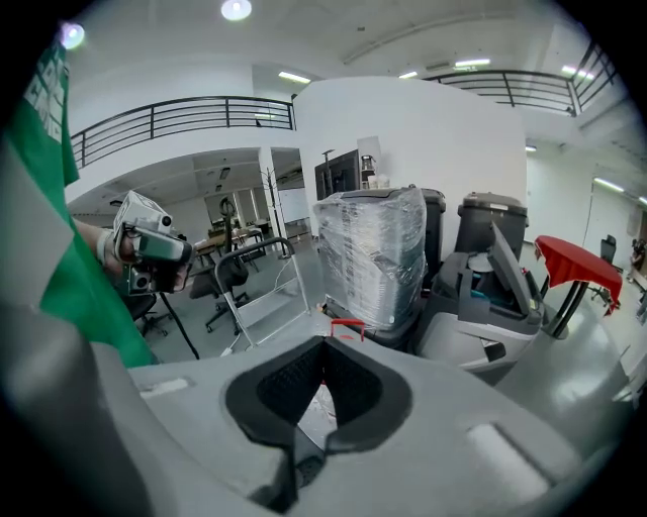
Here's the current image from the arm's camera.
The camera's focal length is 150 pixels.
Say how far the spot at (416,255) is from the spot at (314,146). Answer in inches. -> Around 125.4 inches.
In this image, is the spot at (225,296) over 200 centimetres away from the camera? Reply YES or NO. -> NO.
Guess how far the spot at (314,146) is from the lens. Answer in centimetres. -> Around 275.0 centimetres.
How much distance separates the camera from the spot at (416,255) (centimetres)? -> Around 80.0 centimetres.
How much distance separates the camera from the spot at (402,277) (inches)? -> Around 30.7 inches.
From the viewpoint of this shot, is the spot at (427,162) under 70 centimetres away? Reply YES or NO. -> NO.
